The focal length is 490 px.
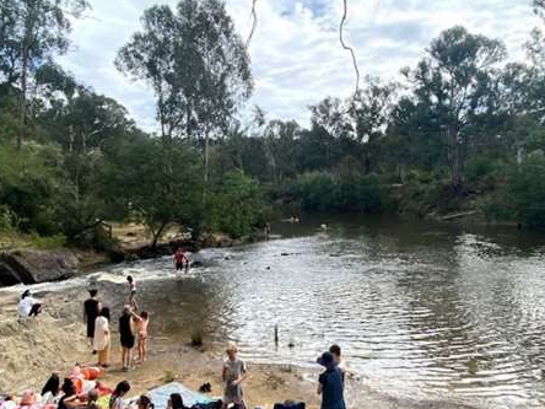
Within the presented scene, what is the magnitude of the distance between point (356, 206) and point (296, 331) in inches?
2256

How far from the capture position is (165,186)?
3210 cm

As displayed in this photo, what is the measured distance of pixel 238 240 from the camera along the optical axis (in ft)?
130

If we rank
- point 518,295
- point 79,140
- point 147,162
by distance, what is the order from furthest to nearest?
point 79,140, point 147,162, point 518,295

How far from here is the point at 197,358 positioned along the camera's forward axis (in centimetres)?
1294

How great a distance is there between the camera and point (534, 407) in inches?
385

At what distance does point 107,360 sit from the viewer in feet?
40.2

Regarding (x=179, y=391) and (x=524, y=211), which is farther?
(x=524, y=211)

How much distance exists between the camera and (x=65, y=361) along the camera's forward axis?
1211 cm

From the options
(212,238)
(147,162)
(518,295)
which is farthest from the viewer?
(212,238)

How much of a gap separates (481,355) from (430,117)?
187 feet

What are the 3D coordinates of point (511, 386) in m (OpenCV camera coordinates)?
(5.12, 3.87, 10.79)

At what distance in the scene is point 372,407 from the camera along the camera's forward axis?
999cm

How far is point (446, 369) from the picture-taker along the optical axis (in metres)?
12.0

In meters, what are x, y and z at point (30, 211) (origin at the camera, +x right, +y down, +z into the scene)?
(-14.28, 0.38, 29.49)

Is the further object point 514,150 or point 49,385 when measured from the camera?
point 514,150

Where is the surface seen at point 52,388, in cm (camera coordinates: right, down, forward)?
(-386, 320, 897)

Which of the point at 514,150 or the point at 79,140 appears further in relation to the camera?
the point at 514,150

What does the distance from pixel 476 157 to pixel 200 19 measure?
134ft

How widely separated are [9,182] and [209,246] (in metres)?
13.8

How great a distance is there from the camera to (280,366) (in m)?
12.3

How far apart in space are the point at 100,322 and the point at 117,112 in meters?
50.0

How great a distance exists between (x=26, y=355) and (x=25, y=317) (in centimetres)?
227
